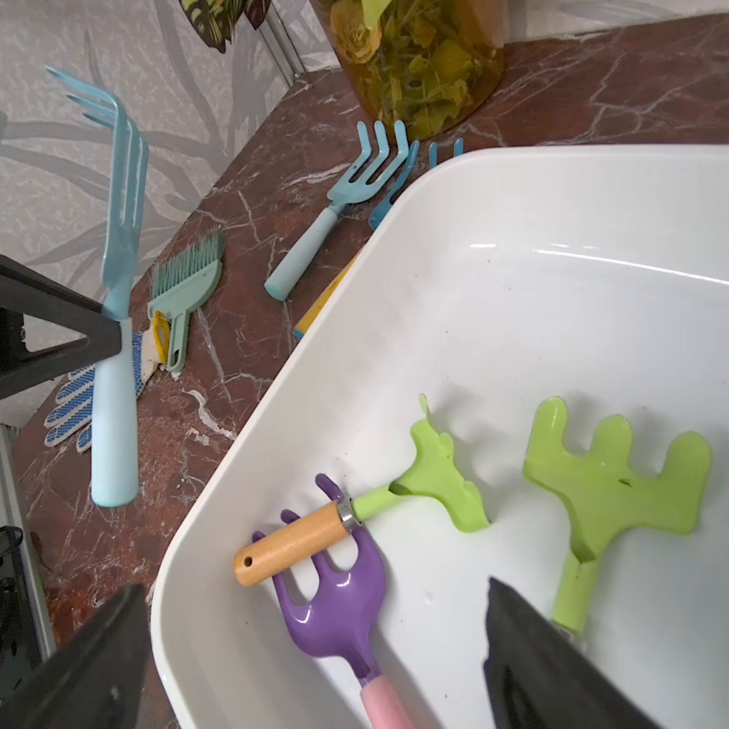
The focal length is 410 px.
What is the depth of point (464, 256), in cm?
31.6
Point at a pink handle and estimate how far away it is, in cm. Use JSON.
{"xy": [379, 694], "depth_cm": 20.4}
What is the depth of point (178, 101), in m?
0.63
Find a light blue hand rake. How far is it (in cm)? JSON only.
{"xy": [127, 195], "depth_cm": 20.8}
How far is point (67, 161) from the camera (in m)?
0.57
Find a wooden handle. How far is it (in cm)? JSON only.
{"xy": [314, 533], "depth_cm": 25.5}
